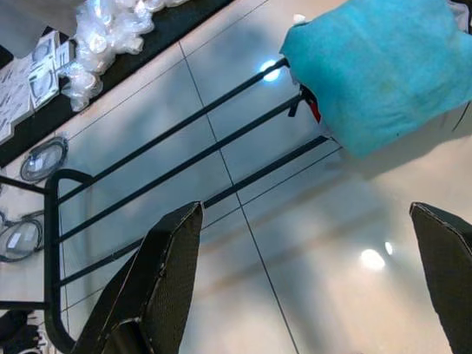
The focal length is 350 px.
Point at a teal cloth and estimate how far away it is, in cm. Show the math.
Position in the image: (386, 62)
Edge pixels: (317, 97), (455, 23)
Size in the image = √((455 - 317)² + (97 - 23)²) = 157 px
Physical size ≈ 25.4 cm
Depth = focal length × physical size / size in the image = 350 × 25.4 / 157 = 56.6 cm
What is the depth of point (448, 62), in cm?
56.6
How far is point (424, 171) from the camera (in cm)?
67.4
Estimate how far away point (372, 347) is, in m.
0.601
